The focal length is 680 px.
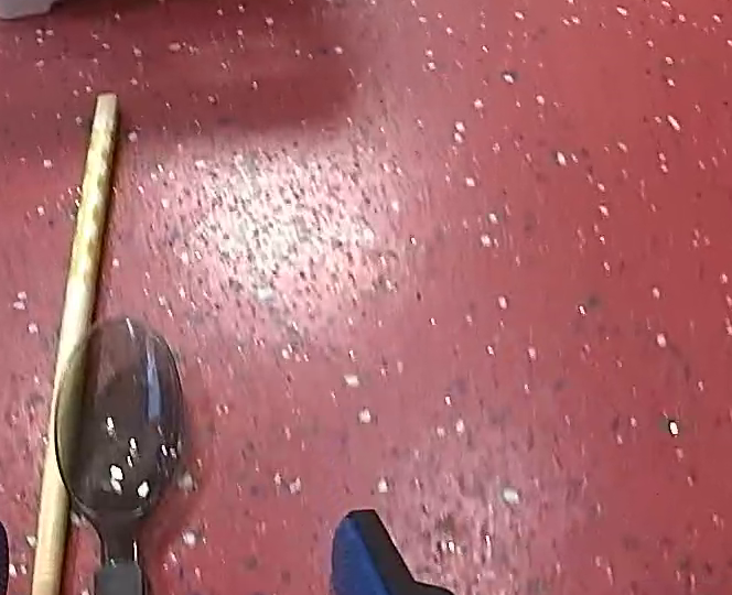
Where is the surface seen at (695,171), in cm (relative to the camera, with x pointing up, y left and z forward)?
(3.9, -10.3, 18.9)

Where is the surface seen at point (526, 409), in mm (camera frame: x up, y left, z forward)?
(-25, -38, 154)

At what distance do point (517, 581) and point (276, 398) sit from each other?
0.071 metres

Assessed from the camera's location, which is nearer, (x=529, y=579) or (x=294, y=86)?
(x=529, y=579)

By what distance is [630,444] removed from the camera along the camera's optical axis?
0.485 ft

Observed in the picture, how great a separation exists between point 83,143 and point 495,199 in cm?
13.6

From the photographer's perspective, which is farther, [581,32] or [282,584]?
[581,32]

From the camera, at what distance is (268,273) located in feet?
0.585

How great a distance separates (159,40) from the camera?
0.241 m

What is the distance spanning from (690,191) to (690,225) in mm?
13

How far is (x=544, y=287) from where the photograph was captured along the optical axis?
0.561 feet

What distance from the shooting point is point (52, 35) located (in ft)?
0.835

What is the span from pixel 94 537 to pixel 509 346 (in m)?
0.109

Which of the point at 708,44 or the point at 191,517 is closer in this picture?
the point at 191,517

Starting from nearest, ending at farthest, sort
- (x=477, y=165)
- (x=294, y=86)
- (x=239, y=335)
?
1. (x=239, y=335)
2. (x=477, y=165)
3. (x=294, y=86)

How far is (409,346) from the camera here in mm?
164

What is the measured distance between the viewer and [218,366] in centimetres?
16.4

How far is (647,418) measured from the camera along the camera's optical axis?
15.1cm

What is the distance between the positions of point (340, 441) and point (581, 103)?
0.133 meters

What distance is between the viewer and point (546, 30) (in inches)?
8.91

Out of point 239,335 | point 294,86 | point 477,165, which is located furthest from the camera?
point 294,86

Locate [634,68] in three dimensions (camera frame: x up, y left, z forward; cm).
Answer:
(7.8, -9.7, 21.4)

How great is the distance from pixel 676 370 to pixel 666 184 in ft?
0.195
